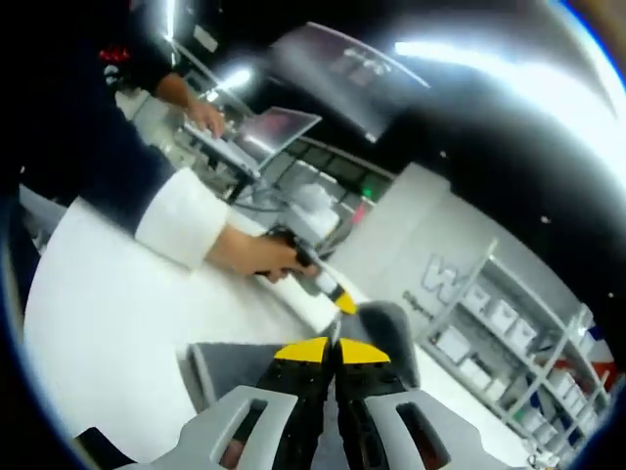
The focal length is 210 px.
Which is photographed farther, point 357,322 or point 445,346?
point 445,346

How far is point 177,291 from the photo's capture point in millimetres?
163

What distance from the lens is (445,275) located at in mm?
2388

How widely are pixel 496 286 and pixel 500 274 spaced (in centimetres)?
43.4

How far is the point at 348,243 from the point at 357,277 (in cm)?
53.0

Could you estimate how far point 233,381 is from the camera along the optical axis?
112 millimetres

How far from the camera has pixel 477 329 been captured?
6.349 feet

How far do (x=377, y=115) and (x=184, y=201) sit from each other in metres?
0.589

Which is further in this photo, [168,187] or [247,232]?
[247,232]

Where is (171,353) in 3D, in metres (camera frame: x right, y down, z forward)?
(-0.113, 0.083, 0.102)

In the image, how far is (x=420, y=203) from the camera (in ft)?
9.139

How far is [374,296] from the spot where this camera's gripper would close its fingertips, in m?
2.767

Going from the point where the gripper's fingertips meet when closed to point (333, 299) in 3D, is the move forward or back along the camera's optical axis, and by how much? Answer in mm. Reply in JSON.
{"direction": "forward", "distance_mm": 164}

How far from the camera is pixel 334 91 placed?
535mm

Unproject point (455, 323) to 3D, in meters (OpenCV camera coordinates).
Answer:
(1.666, 1.056, 2.119)

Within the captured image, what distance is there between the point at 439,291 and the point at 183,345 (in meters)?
2.824

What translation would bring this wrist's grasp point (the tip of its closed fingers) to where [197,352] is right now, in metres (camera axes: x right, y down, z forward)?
(-0.102, 0.023, -0.019)

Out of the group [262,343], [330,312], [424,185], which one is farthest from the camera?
[424,185]

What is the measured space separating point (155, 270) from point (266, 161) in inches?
17.39

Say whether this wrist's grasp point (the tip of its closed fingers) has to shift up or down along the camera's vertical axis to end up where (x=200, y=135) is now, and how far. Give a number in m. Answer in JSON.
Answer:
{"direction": "up", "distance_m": 0.297}

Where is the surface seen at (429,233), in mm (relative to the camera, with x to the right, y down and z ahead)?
(1456, -110, 2627)

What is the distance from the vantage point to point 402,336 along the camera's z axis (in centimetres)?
30.5

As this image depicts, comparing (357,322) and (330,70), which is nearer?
(357,322)

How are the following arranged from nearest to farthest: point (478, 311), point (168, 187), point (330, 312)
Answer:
1. point (168, 187)
2. point (330, 312)
3. point (478, 311)

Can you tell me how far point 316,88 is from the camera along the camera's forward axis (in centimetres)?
54.1

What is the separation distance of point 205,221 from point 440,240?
2916 mm

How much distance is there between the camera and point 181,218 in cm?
16.9
